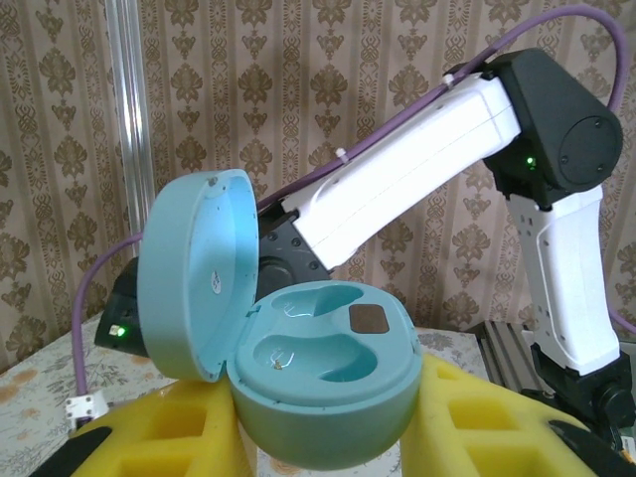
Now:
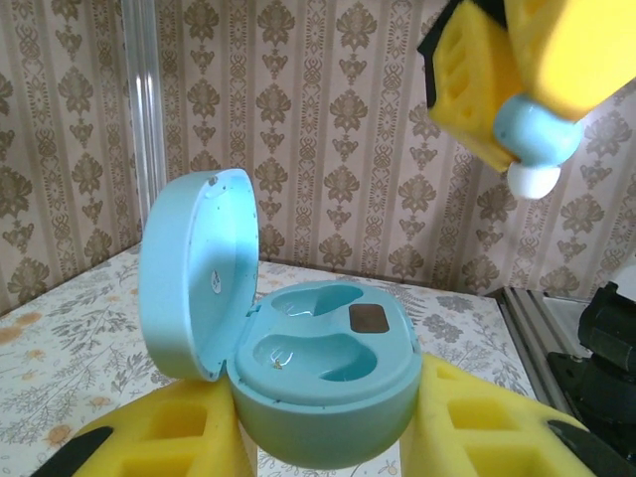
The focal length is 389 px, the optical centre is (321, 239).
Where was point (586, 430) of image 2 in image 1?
on the gripper
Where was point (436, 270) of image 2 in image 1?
[419, 307]
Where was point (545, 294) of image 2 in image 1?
[524, 327]
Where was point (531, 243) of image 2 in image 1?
[507, 279]
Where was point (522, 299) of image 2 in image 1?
[501, 333]
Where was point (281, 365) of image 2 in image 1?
moved
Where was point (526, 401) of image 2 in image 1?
on the gripper
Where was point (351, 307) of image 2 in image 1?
on the gripper
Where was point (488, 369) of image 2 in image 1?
hidden
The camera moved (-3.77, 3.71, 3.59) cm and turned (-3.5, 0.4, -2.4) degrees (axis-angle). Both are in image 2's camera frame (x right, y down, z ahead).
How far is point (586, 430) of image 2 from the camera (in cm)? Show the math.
Match in image 1: it moves with the camera, so can't triangulate
Estimated depth ≈ 5.9 cm
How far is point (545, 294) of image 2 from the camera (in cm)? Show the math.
Match in image 1: (524, 327)
Lens distortion: small
Corrected for the turn = (524, 327) rotated by (3.5, -0.4, 2.4) degrees = (515, 310)
Shift in x = 515 − 545 = -30 px
Pixels from centre = 515 − 321 = 194 px
Depth = (focal length × move right − pixels from centre × move ahead) ÷ shift = (389 × (-3.77) − 194 × 3.59) ÷ (-30) = (-1466.53 − 696.46) ÷ (-30) = -2162.99 ÷ (-30) = 72.1 cm
